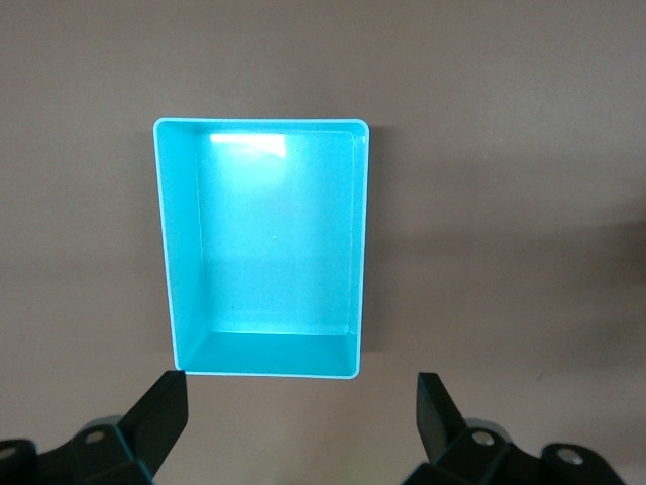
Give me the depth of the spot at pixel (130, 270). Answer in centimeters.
Approximately 58.6 centimeters.
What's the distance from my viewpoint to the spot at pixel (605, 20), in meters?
Somewhere near 0.490 meters.
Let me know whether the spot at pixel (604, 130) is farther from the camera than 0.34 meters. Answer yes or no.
yes
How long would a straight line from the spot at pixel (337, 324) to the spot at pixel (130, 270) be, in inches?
It comes to 12.7 inches.
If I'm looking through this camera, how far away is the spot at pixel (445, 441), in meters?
0.114 meters, roughly.
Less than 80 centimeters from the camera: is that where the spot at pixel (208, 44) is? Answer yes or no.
yes
